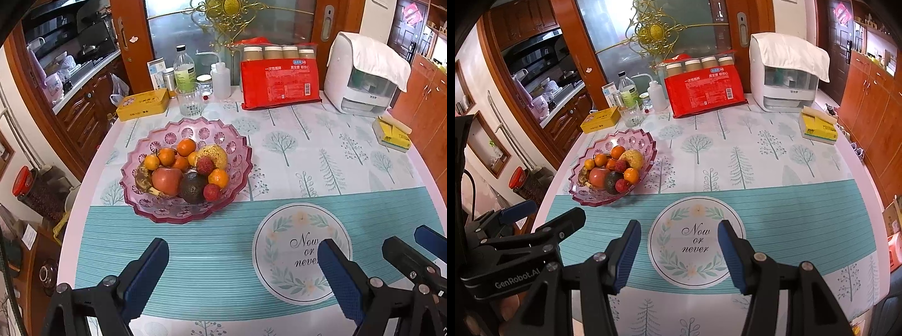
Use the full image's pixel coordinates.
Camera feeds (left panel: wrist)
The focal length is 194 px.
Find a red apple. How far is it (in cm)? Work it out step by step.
Location: (165, 181)
Edge pixels: (162, 193), (169, 168)
Span in pixels = sqrt((169 - 162)^2 + (193 - 168)^2) = 26 px
Actual span: about 5.1 cm
Distance from the camera = focal length * actual span / span in pixels = 194 * 5.1 / 26 = 38.1 cm
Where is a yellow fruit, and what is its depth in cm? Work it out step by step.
Location: (215, 154)
Edge pixels: (195, 153), (227, 158)
Span in pixels = sqrt((227 - 195)^2 + (158 - 153)^2) = 32 px
Actual span: about 6.7 cm
Distance from the camera = focal length * actual span / span in pixels = 194 * 6.7 / 32 = 40.6 cm
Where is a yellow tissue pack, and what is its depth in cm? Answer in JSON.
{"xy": [394, 134], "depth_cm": 47.5}
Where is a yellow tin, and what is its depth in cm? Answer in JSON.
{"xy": [142, 103], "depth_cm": 54.9}
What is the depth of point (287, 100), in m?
0.571
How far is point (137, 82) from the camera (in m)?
0.647
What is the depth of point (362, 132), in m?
0.546
